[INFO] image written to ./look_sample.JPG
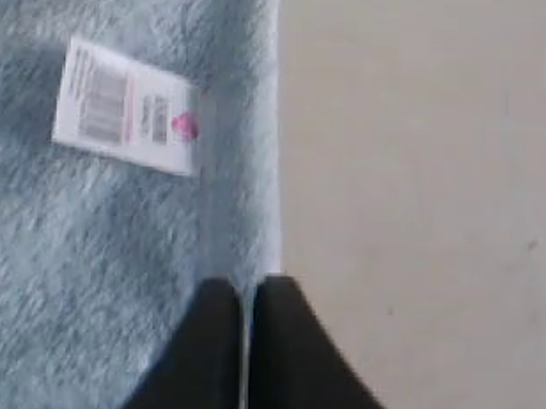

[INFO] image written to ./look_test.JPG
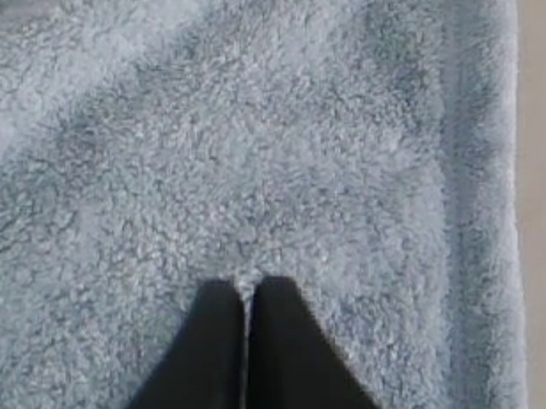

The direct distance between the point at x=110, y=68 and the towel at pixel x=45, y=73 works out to 1.8 cm.
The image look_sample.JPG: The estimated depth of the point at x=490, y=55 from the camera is 28.0 cm.
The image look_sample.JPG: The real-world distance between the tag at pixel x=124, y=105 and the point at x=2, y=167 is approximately 3.5 cm.
